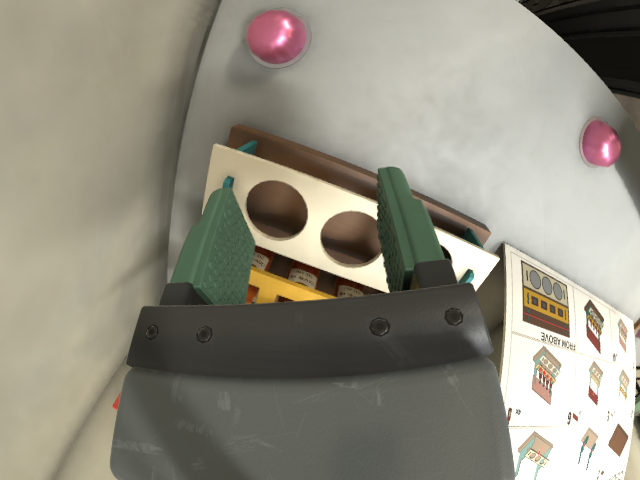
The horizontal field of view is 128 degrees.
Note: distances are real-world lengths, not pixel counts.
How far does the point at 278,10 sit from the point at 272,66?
0.166ft

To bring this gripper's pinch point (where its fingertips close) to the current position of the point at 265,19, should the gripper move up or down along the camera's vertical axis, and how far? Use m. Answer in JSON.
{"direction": "up", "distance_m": 0.151}

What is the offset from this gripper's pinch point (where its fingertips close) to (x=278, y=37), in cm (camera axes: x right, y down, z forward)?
(-2.6, -13.6, 4.3)

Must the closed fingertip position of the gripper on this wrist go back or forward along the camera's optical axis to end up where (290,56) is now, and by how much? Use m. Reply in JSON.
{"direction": "forward", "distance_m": 0.065}

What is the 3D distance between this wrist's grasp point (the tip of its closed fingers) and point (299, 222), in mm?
135

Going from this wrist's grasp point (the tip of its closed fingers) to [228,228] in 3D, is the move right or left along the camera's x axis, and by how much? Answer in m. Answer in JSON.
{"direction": "left", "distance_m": 0.033}

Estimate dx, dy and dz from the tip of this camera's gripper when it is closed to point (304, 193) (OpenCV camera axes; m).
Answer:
(-0.006, -0.020, 0.076)

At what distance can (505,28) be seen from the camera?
0.527 ft

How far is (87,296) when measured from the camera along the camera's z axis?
208mm

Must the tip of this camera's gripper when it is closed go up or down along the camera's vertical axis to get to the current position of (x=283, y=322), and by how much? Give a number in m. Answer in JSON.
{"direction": "down", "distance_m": 0.034}

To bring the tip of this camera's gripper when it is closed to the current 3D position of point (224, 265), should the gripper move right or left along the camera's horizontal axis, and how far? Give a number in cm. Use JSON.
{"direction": "left", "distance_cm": 3.2}

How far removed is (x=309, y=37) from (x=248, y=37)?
5.0 centimetres

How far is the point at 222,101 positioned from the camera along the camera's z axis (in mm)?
231

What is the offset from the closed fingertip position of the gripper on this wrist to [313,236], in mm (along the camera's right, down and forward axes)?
(0, 12, 93)

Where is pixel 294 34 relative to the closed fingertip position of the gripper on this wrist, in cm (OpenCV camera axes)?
(-1.4, -14.1, 4.6)

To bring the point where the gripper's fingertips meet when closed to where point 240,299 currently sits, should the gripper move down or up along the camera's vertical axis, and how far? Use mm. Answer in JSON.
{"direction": "down", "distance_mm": 40}

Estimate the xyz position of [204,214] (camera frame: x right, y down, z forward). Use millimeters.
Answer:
(-47, -10, 109)

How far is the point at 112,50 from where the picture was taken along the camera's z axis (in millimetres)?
127

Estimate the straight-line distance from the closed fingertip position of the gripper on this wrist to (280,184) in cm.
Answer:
12.6

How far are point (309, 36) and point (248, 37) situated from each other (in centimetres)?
5.0
